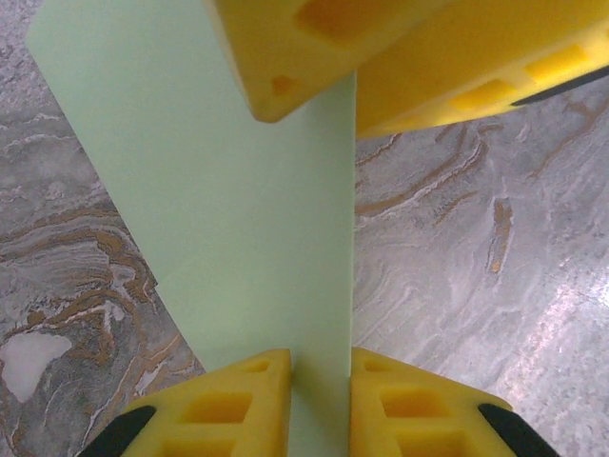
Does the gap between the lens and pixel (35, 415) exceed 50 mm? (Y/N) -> Y.
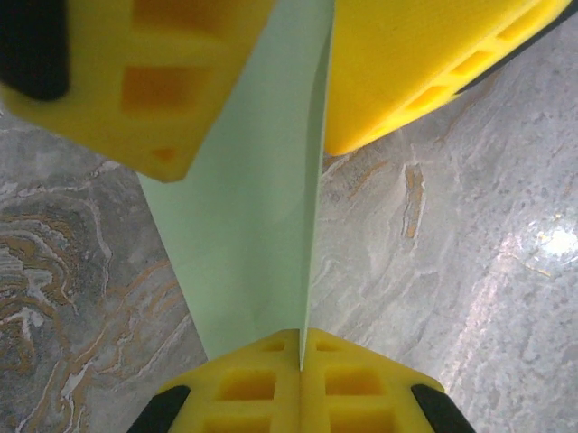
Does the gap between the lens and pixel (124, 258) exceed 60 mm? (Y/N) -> Y.
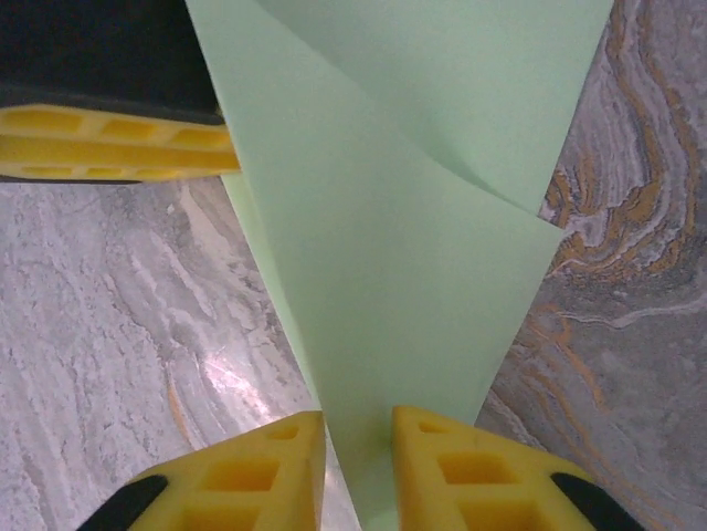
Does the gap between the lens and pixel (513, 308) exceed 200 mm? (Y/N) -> N.
